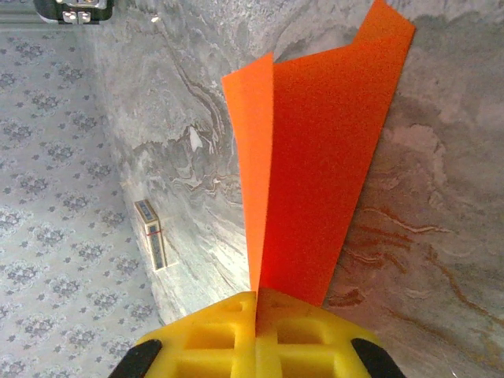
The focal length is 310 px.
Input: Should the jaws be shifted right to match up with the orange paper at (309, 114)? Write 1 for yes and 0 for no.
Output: 1
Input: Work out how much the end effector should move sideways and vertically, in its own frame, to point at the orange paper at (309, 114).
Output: right by 1.7cm; up by 5.1cm
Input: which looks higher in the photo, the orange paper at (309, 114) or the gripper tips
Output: the orange paper at (309, 114)
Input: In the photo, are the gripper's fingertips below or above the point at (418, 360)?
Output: above
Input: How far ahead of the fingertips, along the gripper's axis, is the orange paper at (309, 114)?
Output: approx. 3.2cm
